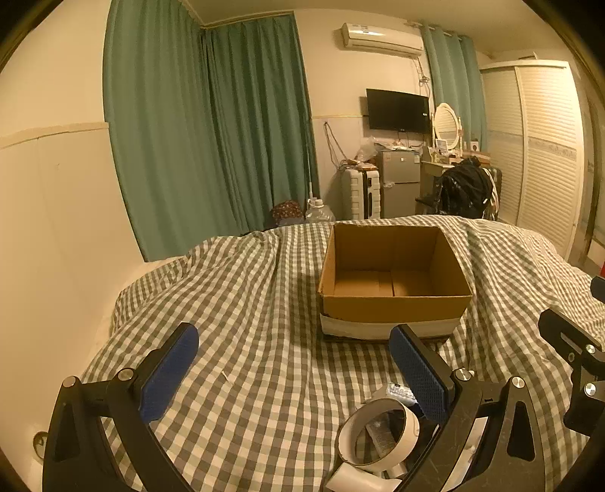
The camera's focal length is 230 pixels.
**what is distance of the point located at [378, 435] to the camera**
About 0.19m from the camera.

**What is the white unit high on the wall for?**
It is an air conditioner, used to cool or heat the room.

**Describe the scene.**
Black gripper jaws with blue pads reach over a bed with a checkered cover, where an open cardboard box and some white, roll-shaped items sit. Behind the bed are green curtains, a suitcase, a small grey fridge and a dark screen. An air conditioner is mounted high on the wall, and a white louvered wardrobe stands on the right.

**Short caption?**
Robot grippers over a checkered bed

